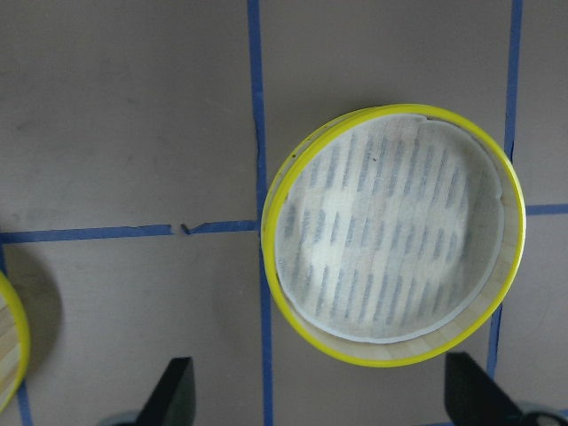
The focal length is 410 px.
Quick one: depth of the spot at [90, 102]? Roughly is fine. 35 centimeters
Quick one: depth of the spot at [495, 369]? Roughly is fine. 44 centimeters
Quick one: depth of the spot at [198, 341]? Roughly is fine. 40 centimeters
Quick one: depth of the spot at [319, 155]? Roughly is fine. 35 centimeters
